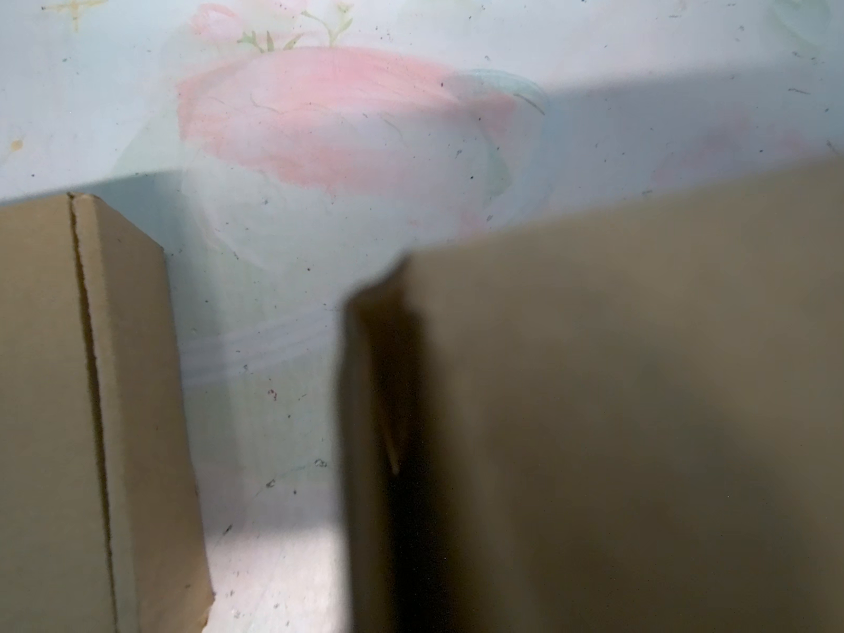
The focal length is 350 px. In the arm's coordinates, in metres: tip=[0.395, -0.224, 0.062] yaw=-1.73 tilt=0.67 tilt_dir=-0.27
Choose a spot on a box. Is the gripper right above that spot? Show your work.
Box: pixel (59, 526)
Going straight down, the gripper lands at: (392, 505)
Gap right in the picture ≈ -0.098 m
Gap up in the picture ≈ 0.006 m (measured parallel to the ground, though from here the point appears below the landing spot)
Picture right, in the arm's axes = (cos(yaw), sin(yaw)) = (cos(-1.73), sin(-1.73)) = (-0.159, -0.987)
Picture up, in the arm's axes = (-sin(yaw), cos(yaw)) = (0.987, -0.159)
Move = gap right * picture right + gap up * picture up = -0.098 * (-0.159, -0.987) + 0.006 * (0.987, -0.159) = (0.022, 0.096) m
New position = tip + move = (0.395, -0.224) + (0.022, 0.096) = (0.417, -0.128) m
Distance to move = sqrt(0.022^2 + 0.096^2) = 0.098 m
Lined up (within 0.02 m)? 0.098 >= 0.02, so no
